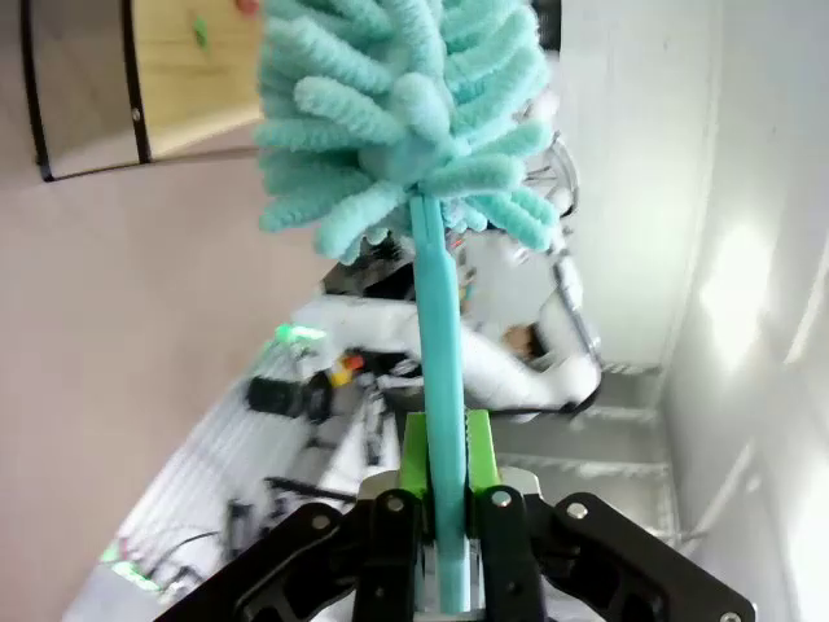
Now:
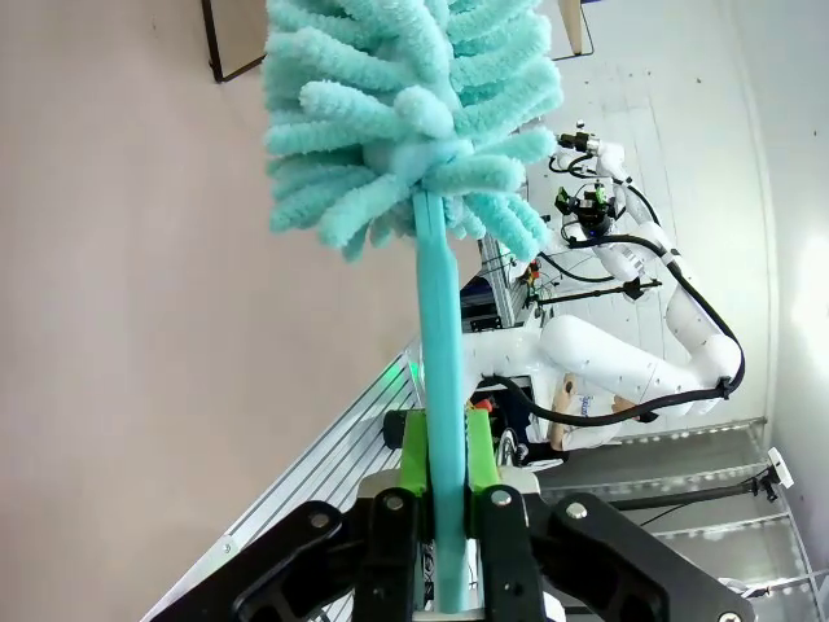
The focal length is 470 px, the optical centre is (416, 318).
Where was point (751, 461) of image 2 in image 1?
[638, 407]
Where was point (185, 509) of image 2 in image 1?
[65, 557]
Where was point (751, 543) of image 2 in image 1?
[622, 488]
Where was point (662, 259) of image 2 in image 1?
[550, 256]
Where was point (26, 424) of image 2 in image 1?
out of view
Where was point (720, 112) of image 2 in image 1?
[681, 70]
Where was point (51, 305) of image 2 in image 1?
out of view
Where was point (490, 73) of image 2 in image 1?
moved
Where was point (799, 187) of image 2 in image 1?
[742, 169]
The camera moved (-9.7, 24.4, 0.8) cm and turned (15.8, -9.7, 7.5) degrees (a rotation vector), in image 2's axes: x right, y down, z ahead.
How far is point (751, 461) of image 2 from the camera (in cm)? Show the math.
Match in image 1: (638, 407)
Lens distortion: too large to triangulate
Depth by eye ≈ 318.4 cm
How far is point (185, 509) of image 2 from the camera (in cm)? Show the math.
Match in image 1: (65, 557)
Lens distortion: too large to triangulate
Depth by eye ≈ 31.1 cm
